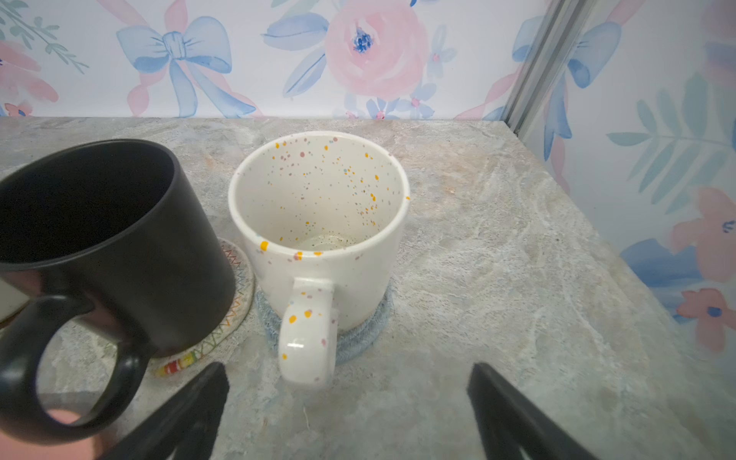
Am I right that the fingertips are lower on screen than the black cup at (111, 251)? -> Yes.
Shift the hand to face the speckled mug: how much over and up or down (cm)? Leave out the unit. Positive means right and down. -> (-2.5, -2.6)
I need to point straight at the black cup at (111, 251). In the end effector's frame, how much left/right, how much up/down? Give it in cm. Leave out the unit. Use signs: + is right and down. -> (-9.8, -3.4)
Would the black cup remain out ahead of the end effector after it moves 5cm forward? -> No.
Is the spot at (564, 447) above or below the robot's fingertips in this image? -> Below.
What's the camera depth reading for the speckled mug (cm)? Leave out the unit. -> 18.3
